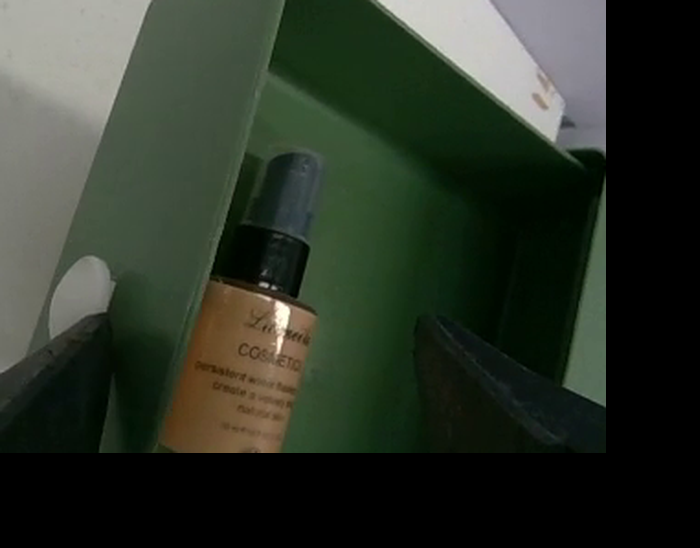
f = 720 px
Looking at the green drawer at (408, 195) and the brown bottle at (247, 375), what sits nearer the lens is the brown bottle.
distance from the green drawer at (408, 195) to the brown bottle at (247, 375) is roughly 4.2in
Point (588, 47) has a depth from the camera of 23.9in.
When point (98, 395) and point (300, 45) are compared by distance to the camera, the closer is point (98, 395).
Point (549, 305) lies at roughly 10.9in from the camera.
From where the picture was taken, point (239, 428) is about 7.3in away.
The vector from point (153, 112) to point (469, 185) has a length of 5.5in.
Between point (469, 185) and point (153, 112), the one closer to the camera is point (153, 112).
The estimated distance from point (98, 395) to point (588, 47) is 22.7in.
